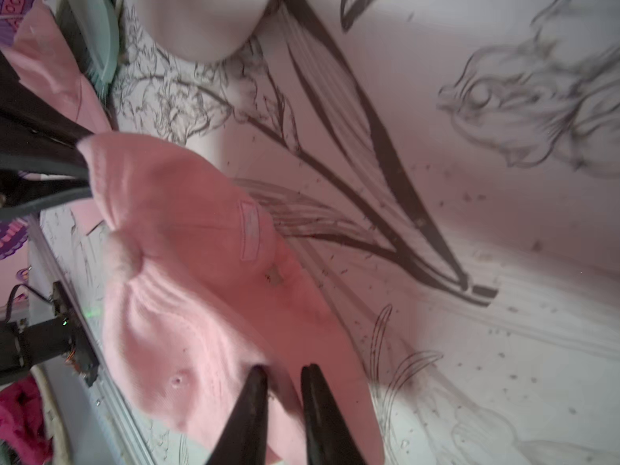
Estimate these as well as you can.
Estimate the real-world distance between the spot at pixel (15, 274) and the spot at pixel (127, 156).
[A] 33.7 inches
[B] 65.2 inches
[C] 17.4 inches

A

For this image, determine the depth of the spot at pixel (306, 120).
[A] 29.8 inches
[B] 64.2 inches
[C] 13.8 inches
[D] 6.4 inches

D

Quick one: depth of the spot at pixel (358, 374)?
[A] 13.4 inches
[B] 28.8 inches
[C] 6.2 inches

C

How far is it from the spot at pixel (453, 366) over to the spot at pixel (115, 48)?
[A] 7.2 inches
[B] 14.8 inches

B

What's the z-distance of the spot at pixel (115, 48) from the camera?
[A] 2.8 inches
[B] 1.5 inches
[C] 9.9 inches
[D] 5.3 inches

C

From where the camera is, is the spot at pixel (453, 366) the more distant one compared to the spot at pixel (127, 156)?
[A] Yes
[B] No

A

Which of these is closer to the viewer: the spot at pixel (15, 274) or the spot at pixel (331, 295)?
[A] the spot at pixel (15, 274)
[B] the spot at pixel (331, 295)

B

